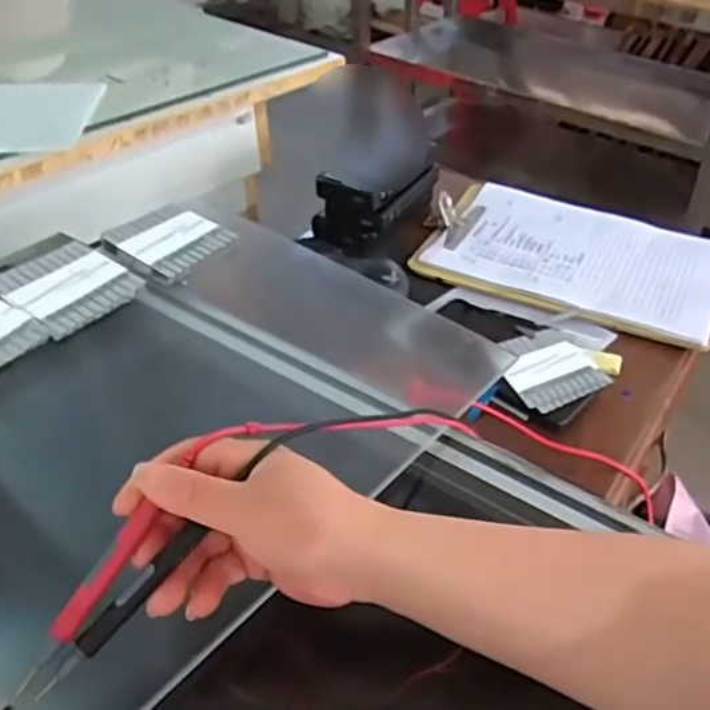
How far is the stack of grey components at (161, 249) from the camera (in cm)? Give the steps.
Edge pixels: (101, 240), (237, 237)
Actual span ≈ 11.0 cm
Span in the image = √((237 − 101)² + (240 − 237)²) = 136 px
Focal length ≈ 750 px
Distance = focal length × actual span ÷ span in the image = 750 × 11.0 ÷ 136 = 60.7 cm
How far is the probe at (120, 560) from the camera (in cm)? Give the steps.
Edge pixels: (257, 423), (3, 709)
Actual span ≈ 17.0 cm
Span in the image = √((257 − 3)² + (709 − 423)²) = 383 px
Distance = focal length × actual span ÷ span in the image = 750 × 17.0 ÷ 383 = 33.3 cm
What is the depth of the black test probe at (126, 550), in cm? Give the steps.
Edge pixels: (256, 423), (9, 703)
Actual span ≈ 16.4 cm
Span in the image = √((256 − 9)² + (703 − 423)²) = 373 px
Distance = focal length × actual span ÷ span in the image = 750 × 16.4 ÷ 373 = 33.0 cm
